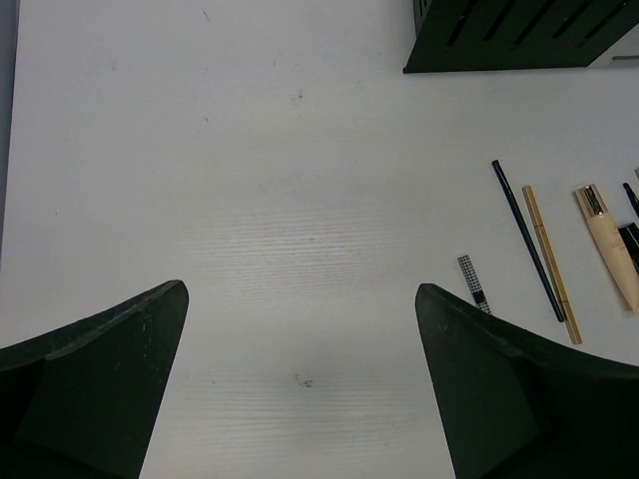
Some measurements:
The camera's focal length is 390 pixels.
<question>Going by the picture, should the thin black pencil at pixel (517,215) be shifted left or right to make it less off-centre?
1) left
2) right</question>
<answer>1</answer>
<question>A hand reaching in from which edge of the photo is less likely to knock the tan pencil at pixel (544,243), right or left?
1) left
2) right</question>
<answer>1</answer>
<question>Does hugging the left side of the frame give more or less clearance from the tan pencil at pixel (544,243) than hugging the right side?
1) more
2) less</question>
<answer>1</answer>
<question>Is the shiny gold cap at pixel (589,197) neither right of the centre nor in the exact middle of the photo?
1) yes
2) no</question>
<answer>2</answer>
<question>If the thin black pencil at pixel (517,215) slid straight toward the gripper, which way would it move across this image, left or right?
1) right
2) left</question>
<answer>2</answer>
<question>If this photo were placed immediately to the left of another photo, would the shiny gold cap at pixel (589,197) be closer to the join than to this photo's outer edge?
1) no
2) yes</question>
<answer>2</answer>
